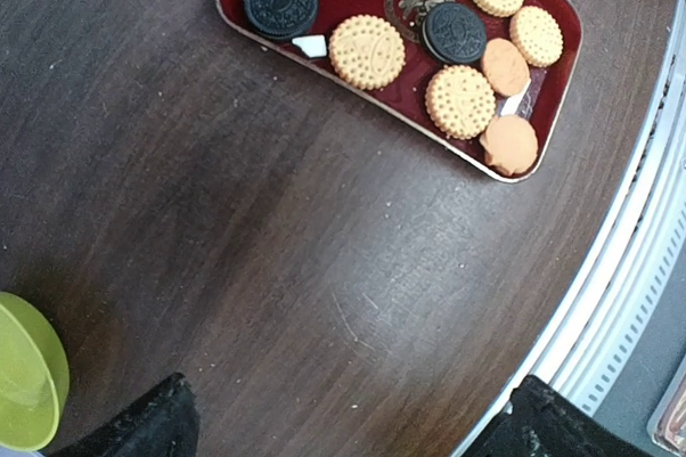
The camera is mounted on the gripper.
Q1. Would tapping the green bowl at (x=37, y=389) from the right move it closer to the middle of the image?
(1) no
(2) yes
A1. (1)

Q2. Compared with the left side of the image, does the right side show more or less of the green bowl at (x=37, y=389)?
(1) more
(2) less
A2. (2)

